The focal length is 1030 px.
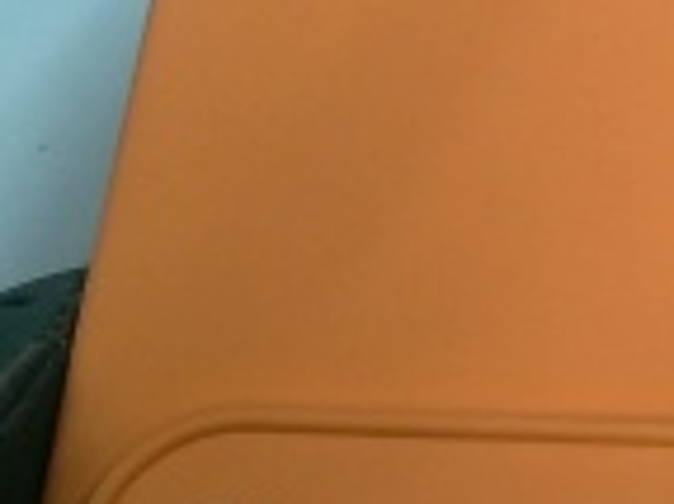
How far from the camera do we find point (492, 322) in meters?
0.074

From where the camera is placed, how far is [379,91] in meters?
0.084

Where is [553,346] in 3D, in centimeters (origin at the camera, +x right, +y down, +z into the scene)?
(1.6, 0.7, 7.3)

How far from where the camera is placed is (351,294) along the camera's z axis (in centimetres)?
7.6

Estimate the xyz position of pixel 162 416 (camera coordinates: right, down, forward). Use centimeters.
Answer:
(-1.2, 1.2, 7.3)

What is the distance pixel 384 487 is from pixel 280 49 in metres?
0.038

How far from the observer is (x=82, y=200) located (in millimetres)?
183

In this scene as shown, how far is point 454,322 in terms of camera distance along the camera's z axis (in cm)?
7.4

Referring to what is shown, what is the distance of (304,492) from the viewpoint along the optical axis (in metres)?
0.069

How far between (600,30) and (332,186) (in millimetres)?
27

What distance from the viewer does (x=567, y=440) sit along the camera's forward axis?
6.9cm

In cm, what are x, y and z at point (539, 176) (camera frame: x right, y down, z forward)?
(1.6, -0.6, 7.9)

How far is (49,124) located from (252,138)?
0.116 m

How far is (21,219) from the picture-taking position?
0.182 meters

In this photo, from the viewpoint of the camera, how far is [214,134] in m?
0.084
